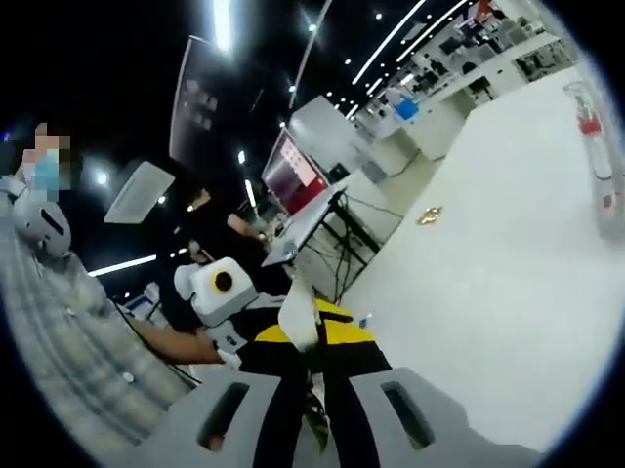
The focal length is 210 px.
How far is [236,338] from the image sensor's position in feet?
0.564

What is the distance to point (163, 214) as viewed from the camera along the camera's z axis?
10.978ft

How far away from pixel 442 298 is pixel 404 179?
320.0 cm

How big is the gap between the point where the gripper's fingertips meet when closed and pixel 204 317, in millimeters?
149

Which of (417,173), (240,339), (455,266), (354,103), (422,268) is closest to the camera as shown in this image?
(240,339)

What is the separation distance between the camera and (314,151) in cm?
459.6

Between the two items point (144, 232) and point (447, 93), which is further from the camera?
point (144, 232)

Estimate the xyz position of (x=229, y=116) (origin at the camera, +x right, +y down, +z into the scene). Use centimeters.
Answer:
(-26.9, -36.3, 54.7)

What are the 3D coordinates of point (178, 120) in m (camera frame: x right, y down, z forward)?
(-0.525, -0.424, 0.585)

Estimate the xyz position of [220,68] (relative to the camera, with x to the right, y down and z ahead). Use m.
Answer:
(-0.270, -0.464, 0.410)

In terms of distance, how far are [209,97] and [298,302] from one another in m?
0.692

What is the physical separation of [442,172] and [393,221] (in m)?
1.685

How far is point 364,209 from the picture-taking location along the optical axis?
205.5 centimetres

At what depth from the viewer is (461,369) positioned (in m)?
0.146

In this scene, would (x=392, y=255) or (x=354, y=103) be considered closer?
(x=392, y=255)

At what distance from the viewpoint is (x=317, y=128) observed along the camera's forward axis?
14.534 feet

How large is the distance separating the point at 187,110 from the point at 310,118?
4480 millimetres

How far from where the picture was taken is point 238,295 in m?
0.217

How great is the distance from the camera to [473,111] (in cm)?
67.0

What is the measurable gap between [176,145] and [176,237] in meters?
4.241

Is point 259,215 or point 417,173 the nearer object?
point 417,173

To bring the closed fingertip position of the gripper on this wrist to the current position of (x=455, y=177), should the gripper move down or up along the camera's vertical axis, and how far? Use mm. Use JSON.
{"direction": "up", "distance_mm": 200}

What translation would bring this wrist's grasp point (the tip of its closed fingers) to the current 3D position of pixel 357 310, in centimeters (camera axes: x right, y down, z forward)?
(7.8, 11.1, 27.1)

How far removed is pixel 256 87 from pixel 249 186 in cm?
469.7

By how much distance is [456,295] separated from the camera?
23.4cm

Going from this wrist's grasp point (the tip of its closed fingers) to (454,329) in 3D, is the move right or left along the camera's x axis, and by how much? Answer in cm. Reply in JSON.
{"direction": "right", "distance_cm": 16.7}

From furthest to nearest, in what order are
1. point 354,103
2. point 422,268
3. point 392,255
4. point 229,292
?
point 354,103 > point 392,255 > point 422,268 > point 229,292
